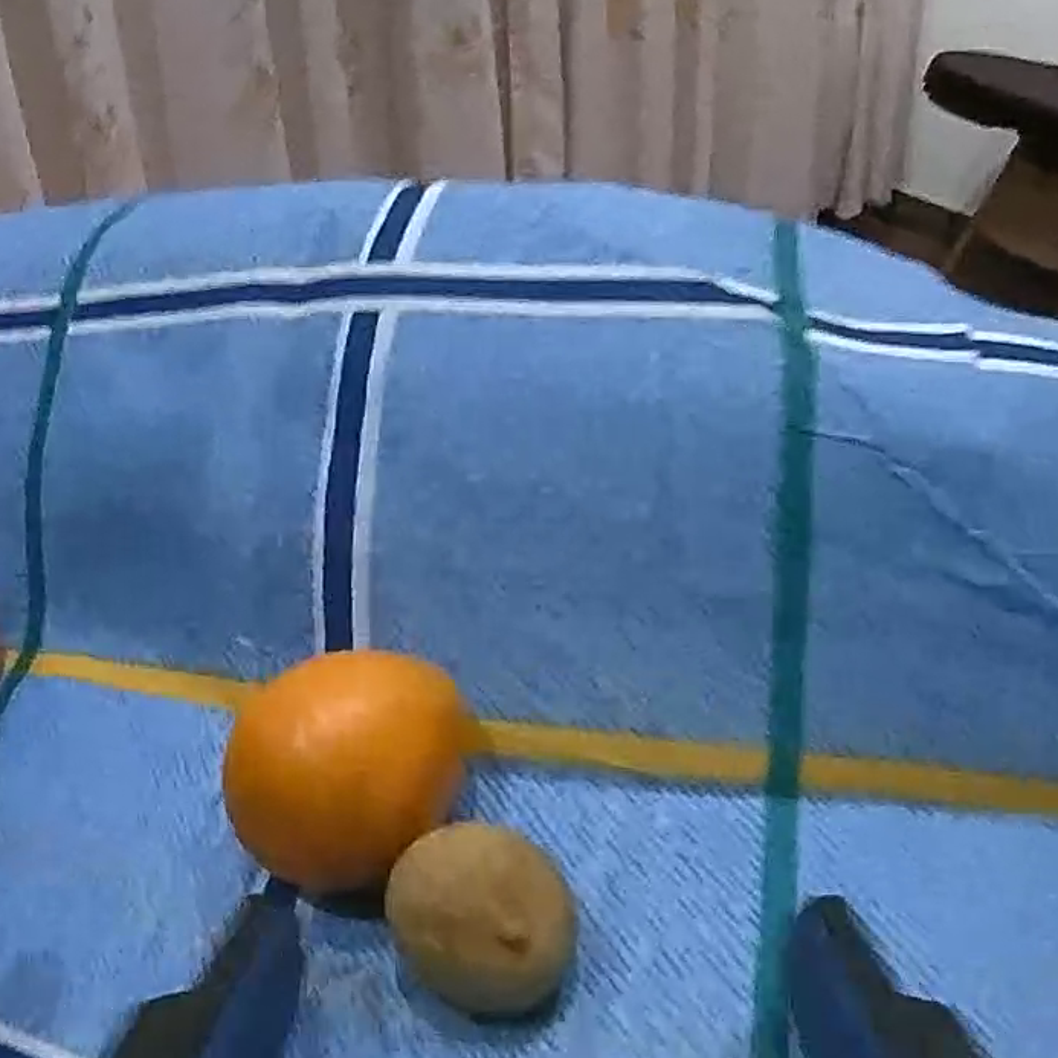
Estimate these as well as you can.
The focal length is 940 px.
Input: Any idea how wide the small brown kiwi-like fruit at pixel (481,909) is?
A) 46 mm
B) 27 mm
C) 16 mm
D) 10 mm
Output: B) 27 mm
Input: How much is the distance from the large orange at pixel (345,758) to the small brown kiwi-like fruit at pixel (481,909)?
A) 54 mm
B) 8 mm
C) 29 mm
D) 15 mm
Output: C) 29 mm
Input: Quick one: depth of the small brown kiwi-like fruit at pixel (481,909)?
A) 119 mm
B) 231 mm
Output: A) 119 mm
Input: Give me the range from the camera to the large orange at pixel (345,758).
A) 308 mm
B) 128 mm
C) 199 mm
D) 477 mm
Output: B) 128 mm
